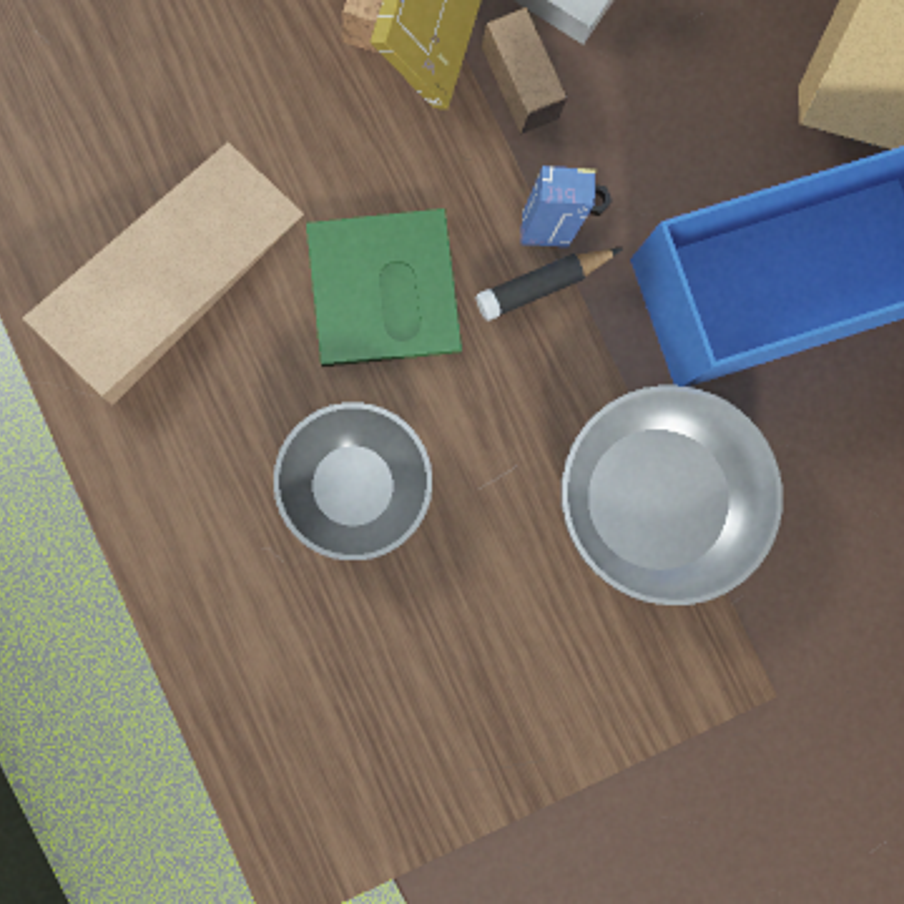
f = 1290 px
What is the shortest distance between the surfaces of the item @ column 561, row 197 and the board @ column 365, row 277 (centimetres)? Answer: 4.3 cm
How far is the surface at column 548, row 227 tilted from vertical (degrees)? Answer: 0 degrees
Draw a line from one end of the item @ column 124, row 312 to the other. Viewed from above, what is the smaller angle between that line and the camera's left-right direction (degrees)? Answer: 46 degrees
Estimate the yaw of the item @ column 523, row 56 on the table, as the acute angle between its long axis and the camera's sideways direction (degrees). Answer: 67 degrees
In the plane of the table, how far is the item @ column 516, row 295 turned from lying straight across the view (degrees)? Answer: 24 degrees
